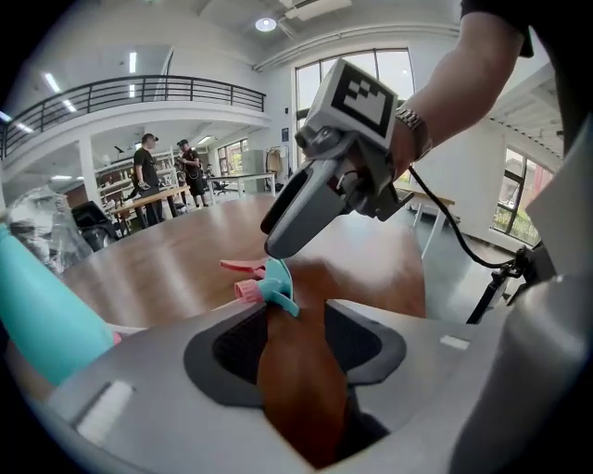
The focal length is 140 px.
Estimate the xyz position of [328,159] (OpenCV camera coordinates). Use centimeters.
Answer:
(2.6, -6.0, 10.3)

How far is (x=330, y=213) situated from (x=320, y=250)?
0.106 meters

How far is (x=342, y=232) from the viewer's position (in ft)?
0.874

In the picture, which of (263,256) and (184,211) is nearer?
(263,256)

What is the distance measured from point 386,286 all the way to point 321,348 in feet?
0.335

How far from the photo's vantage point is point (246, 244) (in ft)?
0.765

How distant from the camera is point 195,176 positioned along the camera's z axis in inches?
99.92

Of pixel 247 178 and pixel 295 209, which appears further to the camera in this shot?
pixel 247 178

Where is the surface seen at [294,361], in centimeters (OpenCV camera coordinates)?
(-0.1, 9.2, 8.0)

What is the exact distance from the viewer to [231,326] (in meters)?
0.067

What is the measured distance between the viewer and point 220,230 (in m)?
0.282

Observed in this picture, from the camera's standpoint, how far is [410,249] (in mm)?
202

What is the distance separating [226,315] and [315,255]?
0.146 m

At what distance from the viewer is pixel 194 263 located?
18.3cm

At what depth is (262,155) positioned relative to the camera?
181.86 inches

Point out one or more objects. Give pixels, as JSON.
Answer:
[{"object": "bottle", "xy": [42, 315]}]

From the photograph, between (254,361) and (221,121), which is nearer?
(254,361)

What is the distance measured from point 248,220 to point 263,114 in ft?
16.761
